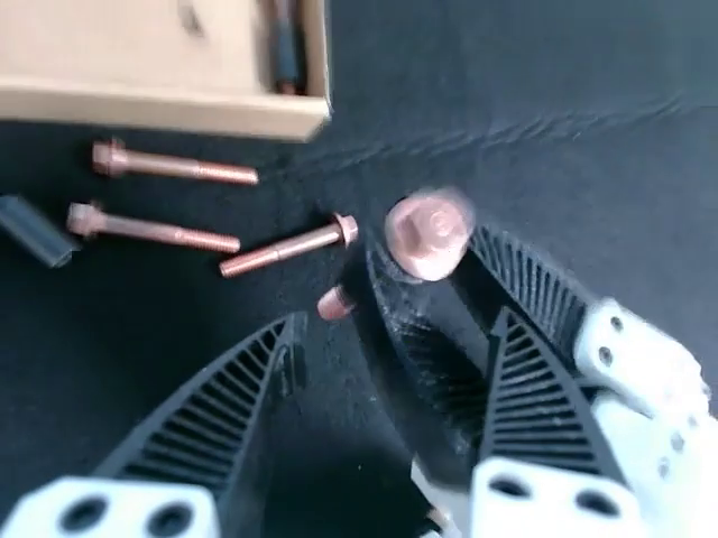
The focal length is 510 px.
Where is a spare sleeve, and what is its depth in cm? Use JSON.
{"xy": [33, 229], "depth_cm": 22.6}
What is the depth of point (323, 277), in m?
0.27
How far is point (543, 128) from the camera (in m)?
0.32
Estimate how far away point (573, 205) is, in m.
0.33
